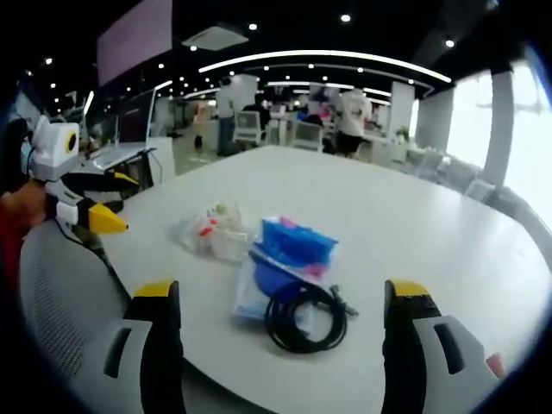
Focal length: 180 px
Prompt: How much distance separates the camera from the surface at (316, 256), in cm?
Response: 28.3 cm.

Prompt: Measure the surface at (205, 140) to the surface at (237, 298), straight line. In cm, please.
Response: 532.7 cm.

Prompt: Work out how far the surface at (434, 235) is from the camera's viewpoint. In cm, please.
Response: 38.9 cm.

